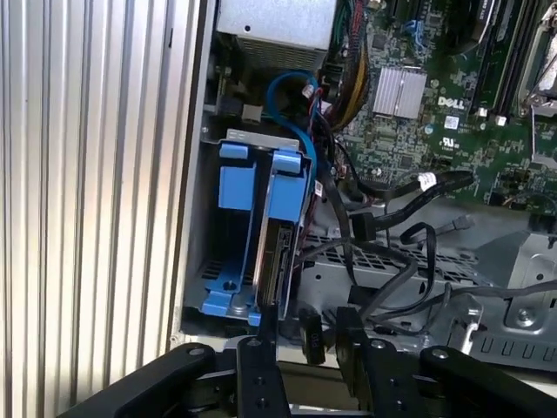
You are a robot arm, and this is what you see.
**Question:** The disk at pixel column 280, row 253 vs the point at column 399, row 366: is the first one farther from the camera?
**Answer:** Yes.

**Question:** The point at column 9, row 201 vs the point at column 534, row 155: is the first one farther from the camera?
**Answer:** Yes.

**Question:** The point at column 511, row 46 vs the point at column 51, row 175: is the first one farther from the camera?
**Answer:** No.

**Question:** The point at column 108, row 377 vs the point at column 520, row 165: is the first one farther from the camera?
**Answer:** Yes.

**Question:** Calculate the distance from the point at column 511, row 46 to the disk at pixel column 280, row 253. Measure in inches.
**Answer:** 10.8 inches.

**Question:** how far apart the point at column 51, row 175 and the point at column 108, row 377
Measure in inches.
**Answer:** 10.1 inches.

